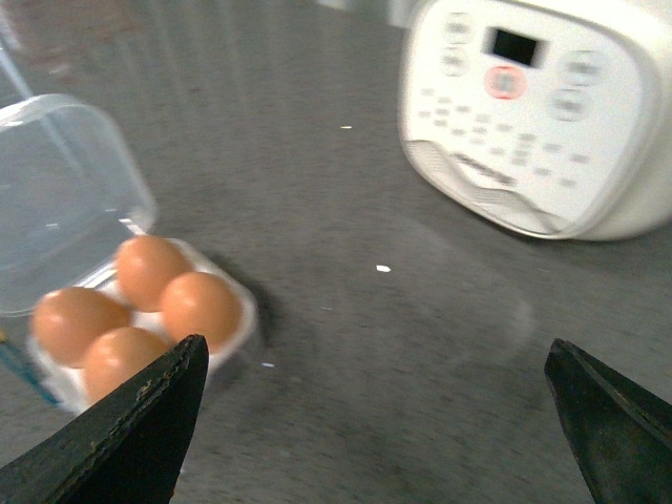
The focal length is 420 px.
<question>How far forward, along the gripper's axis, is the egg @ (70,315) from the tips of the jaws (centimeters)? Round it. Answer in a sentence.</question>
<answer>Along where the gripper points, the separation between its tips and the egg @ (70,315) is 9 centimetres.</answer>
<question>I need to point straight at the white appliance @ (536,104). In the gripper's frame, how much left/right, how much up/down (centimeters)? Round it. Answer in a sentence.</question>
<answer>To line the gripper up with the white appliance @ (536,104) in its own frame, it should move 10 centimetres to the right and 3 centimetres up.</answer>
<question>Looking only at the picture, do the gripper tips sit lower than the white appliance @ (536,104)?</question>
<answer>Yes.</answer>
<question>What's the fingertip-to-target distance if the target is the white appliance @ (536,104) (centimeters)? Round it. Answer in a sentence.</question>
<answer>The gap from the gripper tips to the white appliance @ (536,104) is around 19 centimetres.</answer>
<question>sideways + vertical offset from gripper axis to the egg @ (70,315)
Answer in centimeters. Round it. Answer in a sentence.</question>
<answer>To center the egg @ (70,315) on the tool axis, the gripper moves 15 centimetres to the left and 6 centimetres down.</answer>
